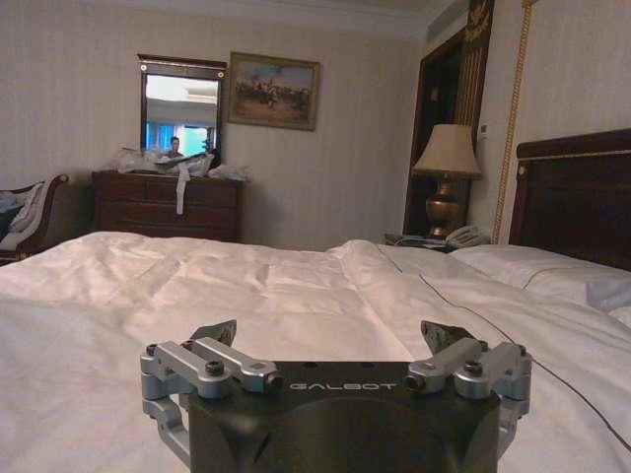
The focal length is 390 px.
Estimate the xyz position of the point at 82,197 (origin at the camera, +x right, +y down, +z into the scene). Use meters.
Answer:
(-1.890, -0.344, 3.166)

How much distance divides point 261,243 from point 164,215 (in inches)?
39.06

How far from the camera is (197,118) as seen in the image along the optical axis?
348.5 centimetres

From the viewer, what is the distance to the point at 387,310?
0.890 m

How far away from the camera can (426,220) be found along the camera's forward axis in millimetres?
3711

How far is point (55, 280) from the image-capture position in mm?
1009

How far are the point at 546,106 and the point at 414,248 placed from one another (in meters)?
1.052

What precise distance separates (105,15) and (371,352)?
12.646ft

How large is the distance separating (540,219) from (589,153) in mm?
390

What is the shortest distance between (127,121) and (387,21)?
2.569m

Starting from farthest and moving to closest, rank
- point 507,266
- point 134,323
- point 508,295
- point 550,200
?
point 550,200, point 507,266, point 508,295, point 134,323

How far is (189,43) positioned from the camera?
341.6cm

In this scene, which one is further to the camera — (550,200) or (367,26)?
(367,26)

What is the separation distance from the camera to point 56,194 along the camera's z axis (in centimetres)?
280.1

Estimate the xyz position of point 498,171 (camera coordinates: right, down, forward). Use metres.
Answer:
(1.135, -0.408, 2.327)

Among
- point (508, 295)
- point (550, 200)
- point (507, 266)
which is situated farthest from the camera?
point (550, 200)

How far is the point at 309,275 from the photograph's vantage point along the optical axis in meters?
1.286

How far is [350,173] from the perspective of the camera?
3773 mm

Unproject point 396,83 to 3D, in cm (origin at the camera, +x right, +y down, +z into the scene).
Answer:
(82.2, -149.6, 368.4)

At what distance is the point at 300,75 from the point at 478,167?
195.1 cm

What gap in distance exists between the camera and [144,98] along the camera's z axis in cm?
339.6

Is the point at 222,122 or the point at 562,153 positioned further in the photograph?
the point at 222,122

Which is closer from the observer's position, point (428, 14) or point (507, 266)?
point (507, 266)
